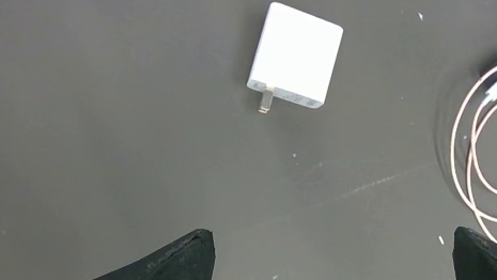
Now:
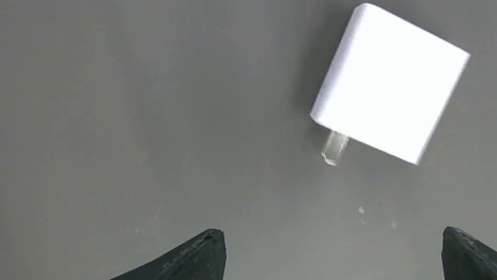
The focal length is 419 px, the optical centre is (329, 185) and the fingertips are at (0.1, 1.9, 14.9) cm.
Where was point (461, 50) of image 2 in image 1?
[338, 26]
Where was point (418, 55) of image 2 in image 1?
[311, 30]
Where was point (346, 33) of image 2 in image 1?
[265, 23]
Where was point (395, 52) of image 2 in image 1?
[297, 30]
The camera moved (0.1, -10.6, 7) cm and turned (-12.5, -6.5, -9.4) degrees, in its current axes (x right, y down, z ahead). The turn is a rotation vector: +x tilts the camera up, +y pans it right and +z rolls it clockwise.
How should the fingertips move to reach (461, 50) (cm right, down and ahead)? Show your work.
In image 1: (338, 26)
Lens distortion: small
Without the rotation = (338, 26) rotated by (12.5, 6.5, 9.4) degrees = (427, -84)
Shift in y = -84 - 50 = -134 px
Pixels from centre = -84 - 185 = -269 px
Depth = (focal length * move down - pixels from centre * move ahead) / shift = (419 * (-10.6) - (-269) * 7) / (-134) = (-4441.4 - (-1883)) / (-134) = -2558.4 / (-134) = 19.1 cm
Right of the camera = (x - centre x) * depth / focal length = (461 - 329) * 19.1 / 419 = 6.0 cm
Down from the camera = (y - centre y) * depth / focal length = (50 - 185) * 19.1 / 419 = -6.2 cm
From the fingertips = (right, down, depth) - fingertips = (6.0, -6.2, 19.1) - (0.1, 1.9, 14.9) = (5.9, -8.1, 4.2) cm
Between the fingers? no
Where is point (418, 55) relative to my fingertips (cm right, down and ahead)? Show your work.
In image 1: (311, 30)
Lens distortion: small
Without the rotation = (311, 30) rotated by (12.5, 6.5, 9.4) degrees = (396, -83)
Shift in y = -83 - 55 = -138 px
Pixels from centre = -83 - 185 = -268 px
Depth = (focal length * move down - pixels from centre * move ahead) / shift = (419 * (-10.6) - (-268) * 7) / (-138) = (-4441.4 - (-1876)) / (-138) = -2565.4 / (-138) = 18.6 cm
Right of the camera = (x - centre x) * depth / focal length = (418 - 329) * 18.6 / 419 = 4.0 cm
Down from the camera = (y - centre y) * depth / focal length = (55 - 185) * 18.6 / 419 = -5.8 cm
From the fingertips = (right, down, depth) - fingertips = (4.0, -5.8, 18.6) - (0.1, 1.9, 14.9) = (3.9, -7.7, 3.7) cm
Between the fingers? no
